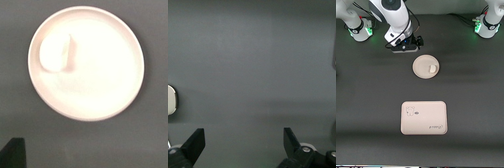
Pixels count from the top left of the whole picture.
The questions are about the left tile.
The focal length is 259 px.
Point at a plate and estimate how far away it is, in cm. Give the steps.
Pixel: (98, 88)
Endpoints: (28, 63), (144, 63)
Apparent span = 144 - 28 = 116 px
True span ≈ 19.5 cm
Depth = focal length × true span / apparent span = 259 × 19.5 / 116 = 43.5 cm
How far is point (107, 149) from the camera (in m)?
0.488
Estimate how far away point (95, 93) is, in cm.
45.1
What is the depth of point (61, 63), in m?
0.417
